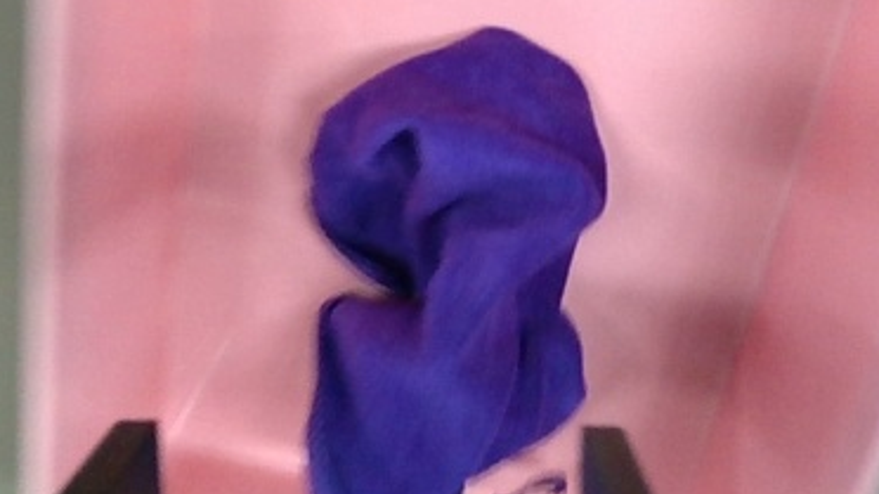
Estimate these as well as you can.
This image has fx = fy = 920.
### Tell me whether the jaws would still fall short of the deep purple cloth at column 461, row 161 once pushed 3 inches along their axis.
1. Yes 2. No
1.

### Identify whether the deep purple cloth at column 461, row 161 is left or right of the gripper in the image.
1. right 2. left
1.

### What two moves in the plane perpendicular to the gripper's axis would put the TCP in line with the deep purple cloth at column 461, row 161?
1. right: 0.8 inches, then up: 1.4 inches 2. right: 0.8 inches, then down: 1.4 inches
1.

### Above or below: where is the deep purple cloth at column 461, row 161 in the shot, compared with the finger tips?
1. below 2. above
2.

